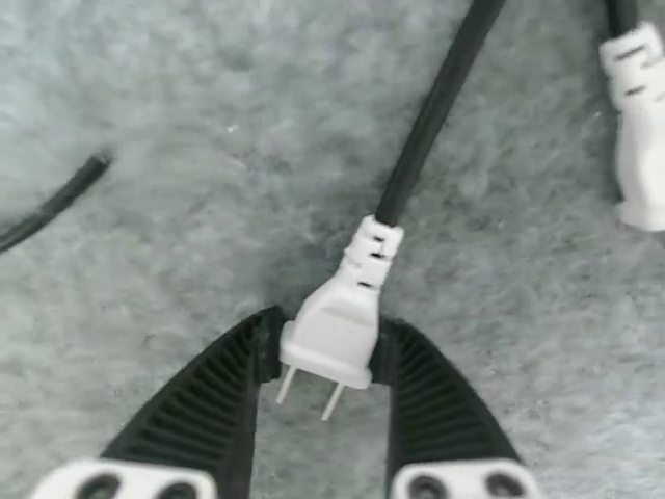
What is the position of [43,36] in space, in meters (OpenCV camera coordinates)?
(-0.061, -0.043, 0.095)

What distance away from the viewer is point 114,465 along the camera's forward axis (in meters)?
0.073

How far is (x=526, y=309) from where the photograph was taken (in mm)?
119

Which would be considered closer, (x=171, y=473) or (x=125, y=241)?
(x=171, y=473)

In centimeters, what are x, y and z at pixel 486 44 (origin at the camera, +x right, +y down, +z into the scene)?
(2.9, -4.2, 9.5)

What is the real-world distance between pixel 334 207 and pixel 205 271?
36mm

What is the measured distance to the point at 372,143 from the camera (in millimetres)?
103

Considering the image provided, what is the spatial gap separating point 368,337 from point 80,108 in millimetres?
81

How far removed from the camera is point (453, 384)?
0.319ft

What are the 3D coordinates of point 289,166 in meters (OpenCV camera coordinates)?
(-0.012, -0.019, 0.105)

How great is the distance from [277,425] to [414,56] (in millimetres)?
102

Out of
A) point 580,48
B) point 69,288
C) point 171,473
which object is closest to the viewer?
point 171,473

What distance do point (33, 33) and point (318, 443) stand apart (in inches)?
4.77

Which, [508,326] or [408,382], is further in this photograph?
[508,326]

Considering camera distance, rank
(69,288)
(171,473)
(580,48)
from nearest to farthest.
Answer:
(171,473) < (580,48) < (69,288)

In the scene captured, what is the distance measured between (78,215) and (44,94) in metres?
0.027

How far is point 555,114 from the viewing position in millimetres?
101

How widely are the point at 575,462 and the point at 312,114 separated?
12.4 centimetres

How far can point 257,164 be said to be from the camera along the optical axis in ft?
0.343

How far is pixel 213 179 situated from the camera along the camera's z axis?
0.348ft

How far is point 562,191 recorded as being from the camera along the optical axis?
107mm

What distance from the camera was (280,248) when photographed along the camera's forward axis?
0.368 feet

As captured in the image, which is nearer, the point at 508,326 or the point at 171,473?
the point at 171,473
